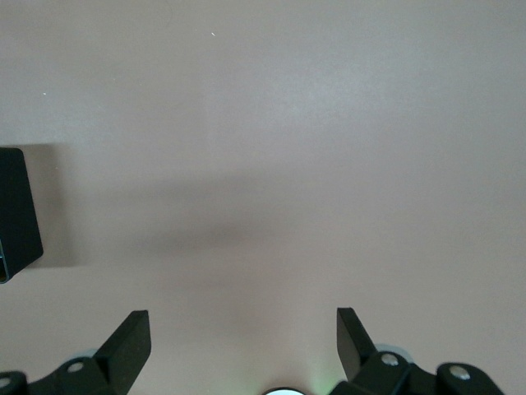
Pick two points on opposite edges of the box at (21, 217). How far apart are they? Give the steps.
Physical size ~ 22.7 cm
Opposite edges: (21, 151), (21, 269)
Apparent size = 269 - 151 = 118 px
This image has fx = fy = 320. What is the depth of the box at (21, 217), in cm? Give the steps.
Depth = focal length * physical size / apparent size = 320 * 22.7 / 118 = 61.6 cm
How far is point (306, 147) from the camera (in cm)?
60.1
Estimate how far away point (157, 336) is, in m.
0.70
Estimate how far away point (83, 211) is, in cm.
64.2
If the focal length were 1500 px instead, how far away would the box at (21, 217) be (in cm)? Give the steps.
Depth = focal length * physical size / apparent size = 1500 * 22.7 / 118 = 288.6 cm
